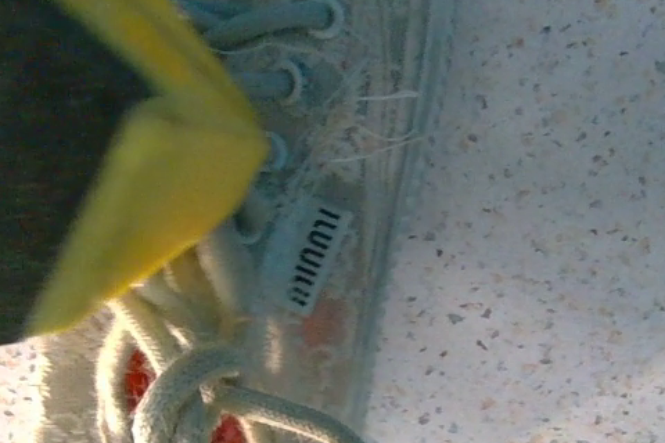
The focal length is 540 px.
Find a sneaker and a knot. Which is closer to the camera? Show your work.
Sneaker: at (330, 35), depth ≈ 11.4 cm
Knot: at (173, 395), depth ≈ 8.9 cm
Comparison: 8.9 < 11.4
Answer: knot
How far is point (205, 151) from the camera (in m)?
0.061
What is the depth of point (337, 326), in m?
0.122
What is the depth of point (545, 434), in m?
0.175
